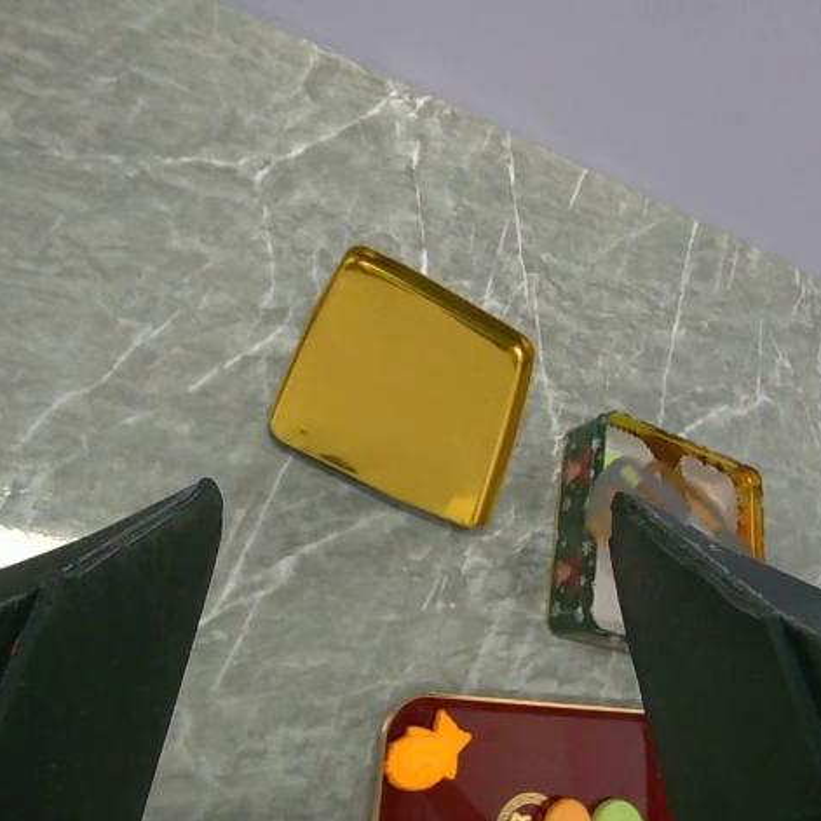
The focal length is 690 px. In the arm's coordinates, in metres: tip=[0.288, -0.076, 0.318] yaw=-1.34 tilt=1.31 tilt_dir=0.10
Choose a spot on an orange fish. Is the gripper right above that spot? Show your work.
Orange fish: at (420, 759)
Going straight down, the gripper lands at: (194, 626)
Error right in the picture ~ 0.142 m
Error up in the picture ~ -0.070 m
Picture right, in the arm's axes = (cos(yaw), sin(yaw)) = (cos(-1.34), sin(-1.34)) = (0.229, -0.973)
Picture up, in the arm's axes = (-sin(yaw), cos(yaw)) = (0.973, 0.229)
Move = error right * picture right + error up * picture up = 0.142 * (0.229, -0.973) + (-0.070) * (0.973, 0.229) = (-0.036, -0.154) m
Goal = tip + move = (0.288, -0.076) + (-0.036, -0.154) = (0.252, -0.230) m
Distance to move = sqrt((-0.036)**2 + (-0.154)**2) = 0.158 m
Lined up (within 0.02 m)? 0.158 >= 0.02, so no
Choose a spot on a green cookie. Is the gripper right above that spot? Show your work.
Green cookie: at (614, 811)
Going straight down, the gripper lands at: (194, 626)
Error right in the picture ~ 0.295 m
Error up in the picture ~ -0.106 m
Picture right, in the arm's axes = (cos(yaw), sin(yaw)) = (cos(-1.34), sin(-1.34)) = (0.229, -0.973)
Picture up, in the arm's axes = (-sin(yaw), cos(yaw)) = (0.973, 0.229)
Move = error right * picture right + error up * picture up = 0.295 * (0.229, -0.973) + (-0.106) * (0.973, 0.229) = (-0.036, -0.311) m
Goal = tip + move = (0.288, -0.076) + (-0.036, -0.311) = (0.252, -0.387) m
Distance to move = sqrt((-0.036)**2 + (-0.311)**2) = 0.313 m
Lined up (within 0.02 m)? 0.313 >= 0.02, so no
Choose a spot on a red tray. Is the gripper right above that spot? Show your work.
Red tray: at (534, 753)
Going straight down, the gripper lands at: (194, 626)
Error right in the picture ~ 0.234 m
Error up in the picture ~ -0.069 m
Picture right, in the arm's axes = (cos(yaw), sin(yaw)) = (cos(-1.34), sin(-1.34)) = (0.229, -0.973)
Picture up, in the arm's axes = (-sin(yaw), cos(yaw)) = (0.973, 0.229)
Move = error right * picture right + error up * picture up = 0.234 * (0.229, -0.973) + (-0.069) * (0.973, 0.229) = (-0.014, -0.243) m
Goal = tip + move = (0.288, -0.076) + (-0.014, -0.243) = (0.274, -0.319) m
Distance to move = sqrt((-0.014)**2 + (-0.243)**2) = 0.243 m
Lined up (within 0.02 m)? 0.243 >= 0.02, so no
